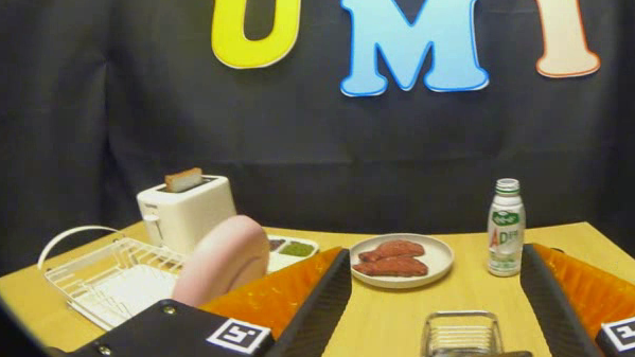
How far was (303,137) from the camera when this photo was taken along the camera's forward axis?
0.868m

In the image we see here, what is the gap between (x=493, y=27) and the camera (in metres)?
0.657

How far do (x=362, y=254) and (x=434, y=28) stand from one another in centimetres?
60.4

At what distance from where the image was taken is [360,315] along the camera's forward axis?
0.478 m

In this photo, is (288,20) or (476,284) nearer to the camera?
(476,284)

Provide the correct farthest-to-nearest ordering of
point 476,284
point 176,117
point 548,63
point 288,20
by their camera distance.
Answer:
point 176,117
point 288,20
point 548,63
point 476,284

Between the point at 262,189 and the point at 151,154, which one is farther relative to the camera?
the point at 151,154

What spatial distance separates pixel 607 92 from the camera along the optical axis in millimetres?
590

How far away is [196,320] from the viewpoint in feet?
0.308

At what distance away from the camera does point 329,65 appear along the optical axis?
0.811 meters

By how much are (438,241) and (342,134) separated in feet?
1.206

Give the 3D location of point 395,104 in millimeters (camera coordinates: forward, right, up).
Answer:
(778, 180, 198)

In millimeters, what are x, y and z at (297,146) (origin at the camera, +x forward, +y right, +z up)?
(878, -52, 89)

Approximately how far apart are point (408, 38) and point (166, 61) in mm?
739

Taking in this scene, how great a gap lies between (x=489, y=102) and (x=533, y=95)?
11.1cm

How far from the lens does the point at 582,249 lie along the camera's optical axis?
0.518 metres

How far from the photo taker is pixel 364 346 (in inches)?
15.53
